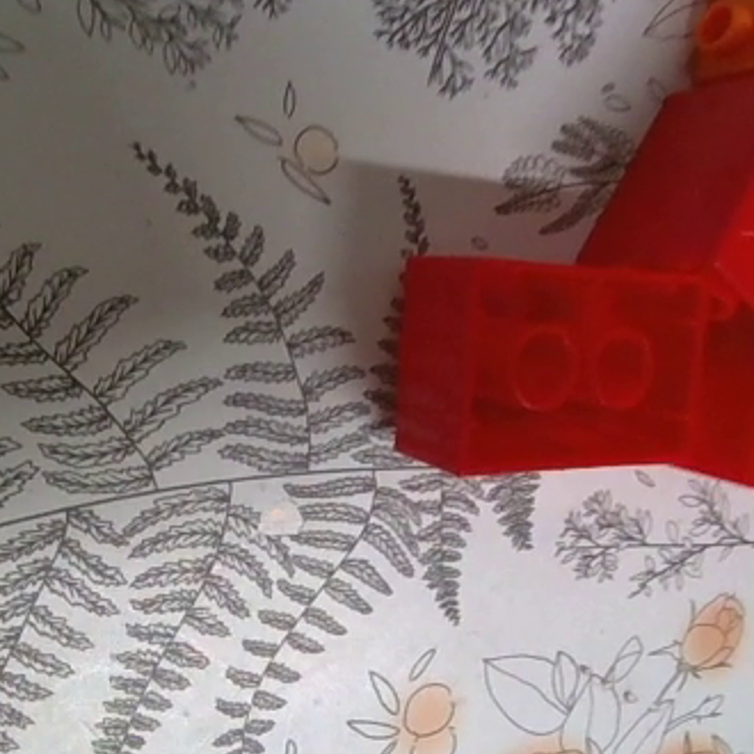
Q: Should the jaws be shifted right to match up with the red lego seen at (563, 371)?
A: Yes
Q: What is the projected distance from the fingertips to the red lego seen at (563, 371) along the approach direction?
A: Approx. 5.3 centimetres
